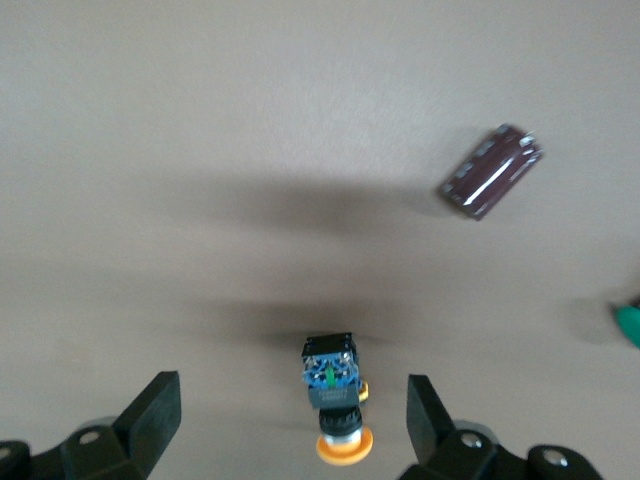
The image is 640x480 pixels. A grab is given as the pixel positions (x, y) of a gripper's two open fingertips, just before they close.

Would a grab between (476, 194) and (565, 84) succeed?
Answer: No

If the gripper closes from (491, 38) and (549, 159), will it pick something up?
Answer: No

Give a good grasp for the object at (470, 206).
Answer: [[453, 144], [515, 200]]

